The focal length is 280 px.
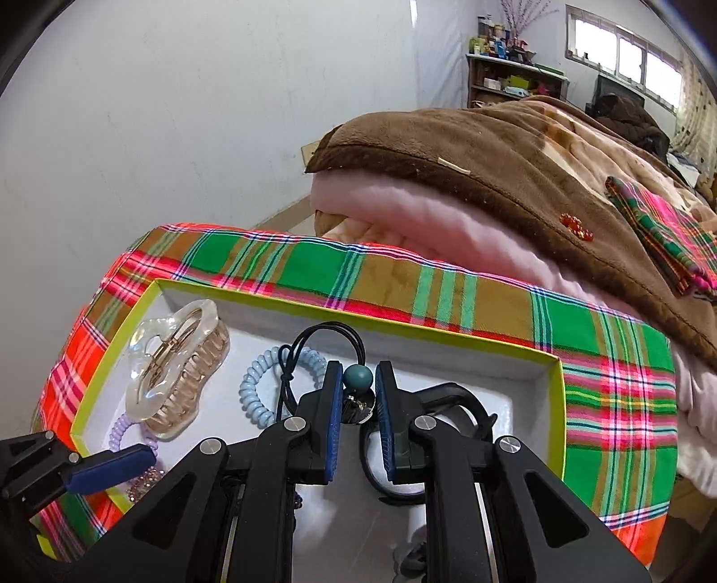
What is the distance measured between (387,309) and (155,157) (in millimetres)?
833

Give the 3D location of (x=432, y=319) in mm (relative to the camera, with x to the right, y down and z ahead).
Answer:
(47, 11, 169)

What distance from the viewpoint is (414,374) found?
0.146 metres

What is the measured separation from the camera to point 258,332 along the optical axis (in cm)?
17.1

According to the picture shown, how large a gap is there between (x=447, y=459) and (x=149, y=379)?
15.5 cm

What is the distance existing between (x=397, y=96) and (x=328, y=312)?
1.448 meters

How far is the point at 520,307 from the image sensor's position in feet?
0.537

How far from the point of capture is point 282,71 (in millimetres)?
677

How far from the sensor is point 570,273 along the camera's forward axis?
0.227 meters

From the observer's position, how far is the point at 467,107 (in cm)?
159.2

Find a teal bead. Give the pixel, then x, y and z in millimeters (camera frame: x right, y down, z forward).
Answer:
[357, 379], at (0, 33, 114)

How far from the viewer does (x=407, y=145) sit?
11.63 inches

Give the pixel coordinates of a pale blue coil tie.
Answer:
(260, 390)

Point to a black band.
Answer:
(452, 400)

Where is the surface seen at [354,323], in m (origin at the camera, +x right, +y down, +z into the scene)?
(-0.001, 0.011, 0.140)

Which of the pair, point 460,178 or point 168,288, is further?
point 460,178

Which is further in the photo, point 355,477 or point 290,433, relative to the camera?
point 355,477

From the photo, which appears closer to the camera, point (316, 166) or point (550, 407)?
point (550, 407)

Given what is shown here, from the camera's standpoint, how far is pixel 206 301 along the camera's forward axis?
155 mm

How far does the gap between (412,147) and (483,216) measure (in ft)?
0.402
